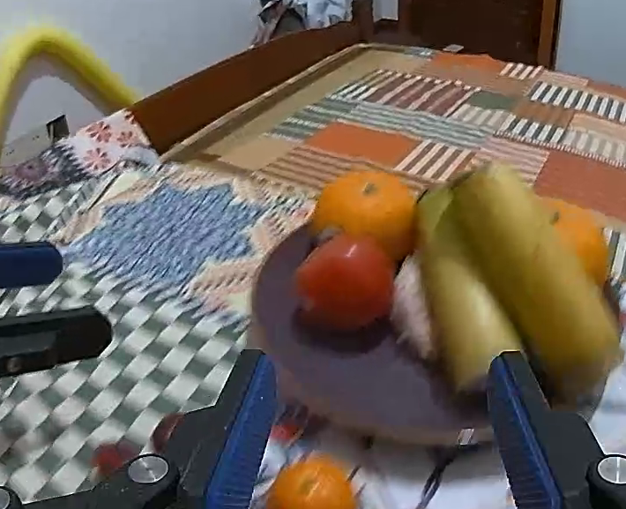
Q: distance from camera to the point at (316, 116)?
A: 1017 millimeters.
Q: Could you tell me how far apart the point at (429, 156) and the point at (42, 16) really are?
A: 1066 millimeters.
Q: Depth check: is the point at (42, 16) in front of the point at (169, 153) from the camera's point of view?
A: No.
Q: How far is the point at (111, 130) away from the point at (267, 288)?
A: 611 millimeters.
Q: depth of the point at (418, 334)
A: 255 millimeters.
